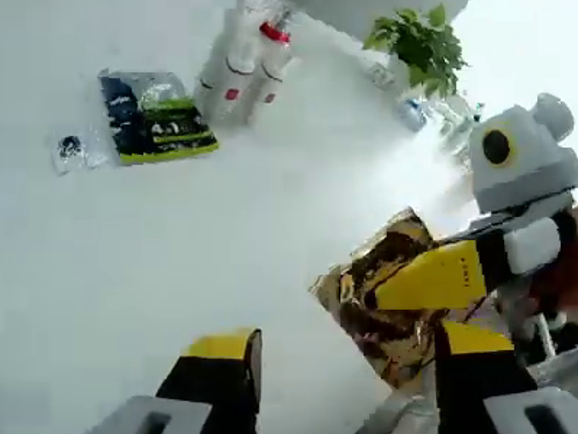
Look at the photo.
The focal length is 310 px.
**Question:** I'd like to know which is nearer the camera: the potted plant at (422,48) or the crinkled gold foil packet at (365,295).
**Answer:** The crinkled gold foil packet.

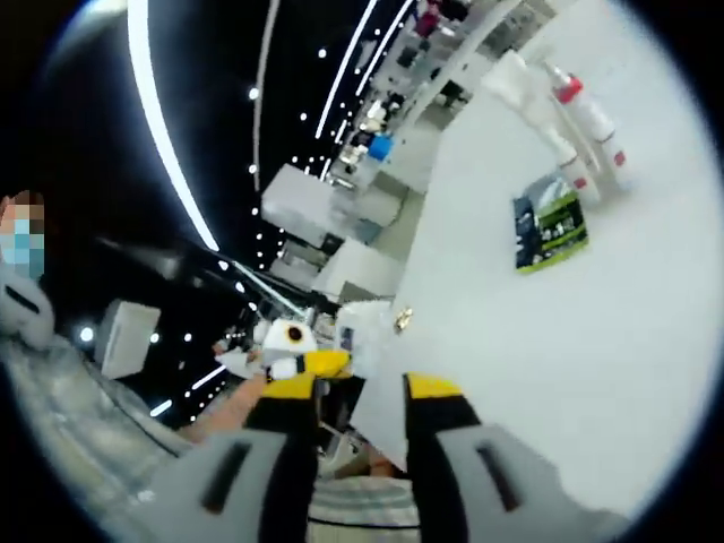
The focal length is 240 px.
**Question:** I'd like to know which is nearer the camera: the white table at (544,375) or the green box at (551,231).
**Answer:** The white table.

